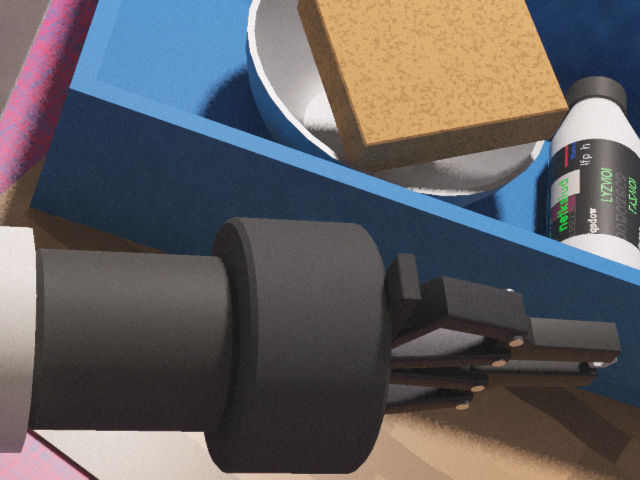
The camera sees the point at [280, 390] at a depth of 431 mm.
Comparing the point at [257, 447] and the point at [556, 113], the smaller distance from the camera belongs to the point at [257, 447].
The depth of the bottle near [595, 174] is 670 mm.
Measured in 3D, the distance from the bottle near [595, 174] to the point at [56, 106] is 243 mm.
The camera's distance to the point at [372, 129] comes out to 594 mm.
